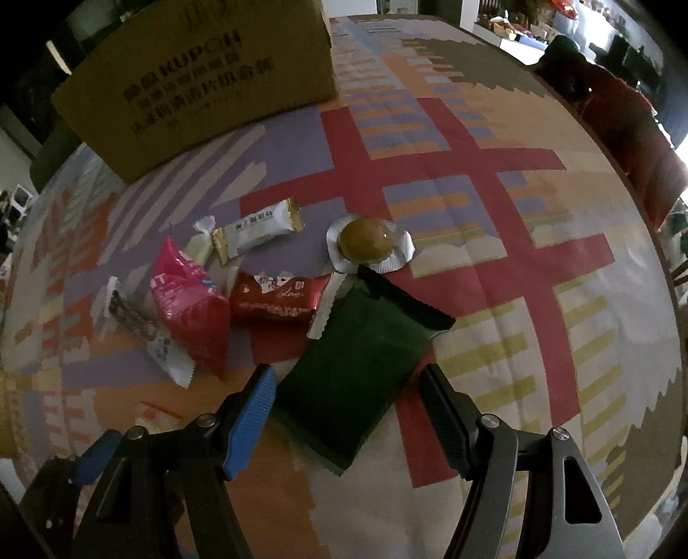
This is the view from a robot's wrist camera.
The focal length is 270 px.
What's the distance between the flat pack @ (361, 370) and the table @ (537, 344)? Roughly is fine.
10 cm.
Which is at a greater distance from the camera, the table @ (537, 344) or the spot at pixel (471, 133)?
The spot at pixel (471, 133).
Compute the depth of the spot at pixel (331, 313) in camera coordinates. Roughly is fine.
12 cm.
The spot at pixel (536, 265) and the spot at pixel (309, 495): which one is nearer to the camera?
The spot at pixel (309, 495).
From where the camera sits, does the flat pack @ (361, 370) lie nearer than the spot at pixel (445, 252)? (Y/N)
Y.
Of the spot at pixel (266, 206) and the spot at pixel (429, 449), which one is farther from the camera?
The spot at pixel (266, 206).
Straight-line distance, the spot at pixel (266, 206) to the spot at pixel (309, 495)? Roughly is fine.
17 cm.
